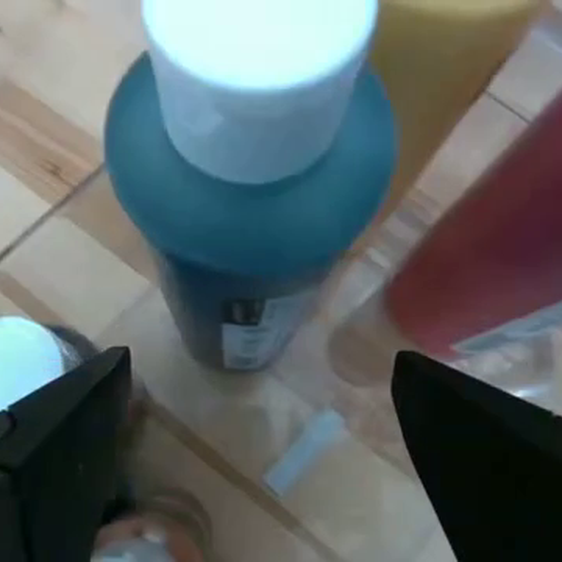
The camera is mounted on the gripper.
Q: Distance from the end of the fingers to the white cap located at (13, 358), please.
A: 5.5 centimetres.
